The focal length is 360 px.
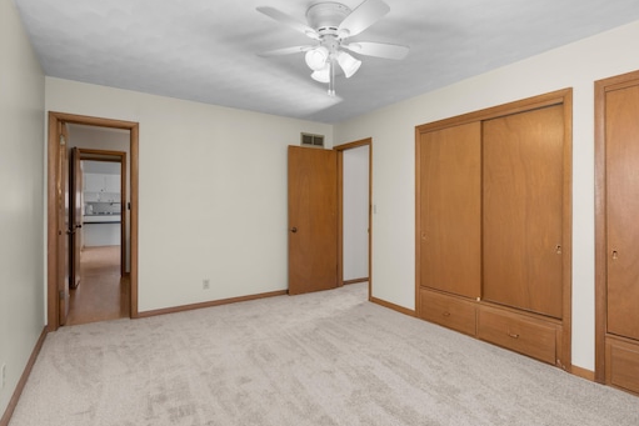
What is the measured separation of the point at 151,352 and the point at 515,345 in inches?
121

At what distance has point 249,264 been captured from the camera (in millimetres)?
4807

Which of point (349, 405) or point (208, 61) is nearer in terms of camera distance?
point (349, 405)

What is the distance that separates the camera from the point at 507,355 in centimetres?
293

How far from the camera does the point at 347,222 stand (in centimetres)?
566

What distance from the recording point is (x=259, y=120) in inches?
191

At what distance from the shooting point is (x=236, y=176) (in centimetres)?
470

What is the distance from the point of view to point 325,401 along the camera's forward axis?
2.30m

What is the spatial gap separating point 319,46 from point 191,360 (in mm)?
2572

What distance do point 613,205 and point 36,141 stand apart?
4590 millimetres

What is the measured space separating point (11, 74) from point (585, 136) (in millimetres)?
3861

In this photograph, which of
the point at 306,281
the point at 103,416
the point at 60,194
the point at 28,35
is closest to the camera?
the point at 103,416

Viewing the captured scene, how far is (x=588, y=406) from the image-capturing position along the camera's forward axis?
2155 millimetres

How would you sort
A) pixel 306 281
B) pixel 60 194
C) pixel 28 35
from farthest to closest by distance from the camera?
pixel 306 281 > pixel 60 194 > pixel 28 35

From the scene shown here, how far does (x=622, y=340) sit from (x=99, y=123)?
16.4ft

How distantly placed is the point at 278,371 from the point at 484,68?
122 inches

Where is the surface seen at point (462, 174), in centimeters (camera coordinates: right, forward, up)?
(143, 349, 39)

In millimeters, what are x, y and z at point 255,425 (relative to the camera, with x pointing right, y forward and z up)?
(-354, 2083, -1198)

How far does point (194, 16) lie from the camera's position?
2362 millimetres

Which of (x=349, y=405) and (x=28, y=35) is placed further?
(x=28, y=35)

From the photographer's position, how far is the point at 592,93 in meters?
2.46

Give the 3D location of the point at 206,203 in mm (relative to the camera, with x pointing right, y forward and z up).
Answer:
(-1376, 4495, 129)

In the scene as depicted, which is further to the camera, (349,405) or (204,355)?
(204,355)
